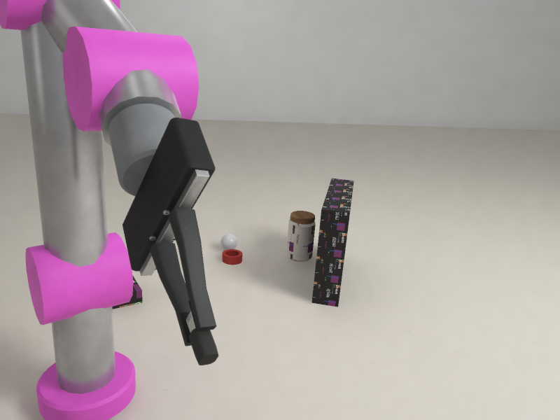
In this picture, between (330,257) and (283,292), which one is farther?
(283,292)

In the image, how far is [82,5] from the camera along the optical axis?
17.34 inches

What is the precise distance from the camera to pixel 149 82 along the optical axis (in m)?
0.419

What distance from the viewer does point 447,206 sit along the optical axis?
165.7 centimetres

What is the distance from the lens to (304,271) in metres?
1.073

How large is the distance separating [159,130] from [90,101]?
77 millimetres

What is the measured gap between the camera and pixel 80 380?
596 millimetres

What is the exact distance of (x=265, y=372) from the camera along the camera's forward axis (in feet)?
2.371

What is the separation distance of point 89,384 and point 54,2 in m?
0.462

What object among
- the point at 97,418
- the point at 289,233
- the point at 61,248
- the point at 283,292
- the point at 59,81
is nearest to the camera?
the point at 59,81

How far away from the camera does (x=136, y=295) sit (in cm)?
87.9

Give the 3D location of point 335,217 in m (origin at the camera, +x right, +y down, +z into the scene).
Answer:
(0.106, 0.014, 0.870)

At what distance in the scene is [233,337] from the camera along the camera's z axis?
0.806 meters

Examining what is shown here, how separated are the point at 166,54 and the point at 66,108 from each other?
13.4cm

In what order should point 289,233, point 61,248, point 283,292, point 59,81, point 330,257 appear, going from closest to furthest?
point 59,81 < point 61,248 < point 330,257 < point 283,292 < point 289,233

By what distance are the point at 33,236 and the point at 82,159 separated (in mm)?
766

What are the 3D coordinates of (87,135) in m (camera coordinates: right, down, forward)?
(-0.216, -0.084, 0.512)

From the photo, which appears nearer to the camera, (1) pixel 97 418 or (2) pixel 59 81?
(2) pixel 59 81

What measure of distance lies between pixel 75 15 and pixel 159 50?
3.42 inches

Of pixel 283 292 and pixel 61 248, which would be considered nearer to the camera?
pixel 61 248

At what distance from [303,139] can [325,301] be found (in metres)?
1.953

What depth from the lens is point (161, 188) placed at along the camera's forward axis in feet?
1.170

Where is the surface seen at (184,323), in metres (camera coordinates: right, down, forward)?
(-0.069, 0.082, 0.328)
